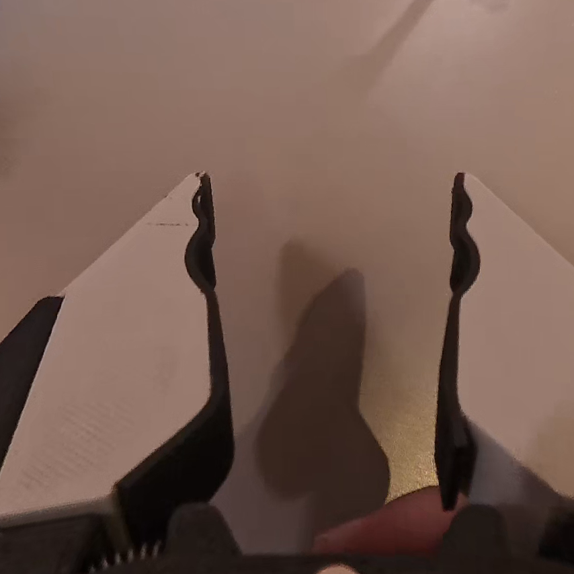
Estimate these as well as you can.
### Pixel (511, 391) vs pixel (141, 67), which is nearer the lens?
A) pixel (141, 67)
B) pixel (511, 391)
B) pixel (511, 391)

### How far away does pixel (552, 306) sit from the point where this was shot?
A) 35.7 cm
B) 17.7 cm
C) 8.7 cm
C) 8.7 cm

### the depth at pixel (358, 236)?
A) 11.3 cm
B) 19.6 cm
B) 19.6 cm

### In this picture, how far from the camera is pixel (82, 10)?
A) 45.5 cm
B) 5.9 cm
C) 11.7 cm
D) 23.0 cm
D) 23.0 cm

